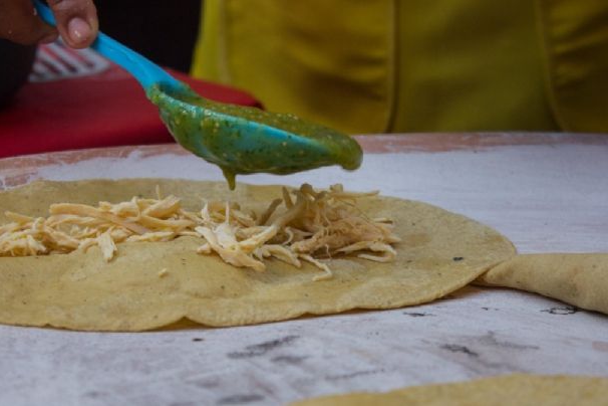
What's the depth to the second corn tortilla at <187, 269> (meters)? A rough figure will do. about 0.65 meters
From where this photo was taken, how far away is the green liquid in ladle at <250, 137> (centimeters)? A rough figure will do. about 66 centimeters
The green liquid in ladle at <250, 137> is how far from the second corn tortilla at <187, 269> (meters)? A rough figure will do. about 0.06 meters
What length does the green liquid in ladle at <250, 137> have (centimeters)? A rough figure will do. about 9 centimeters
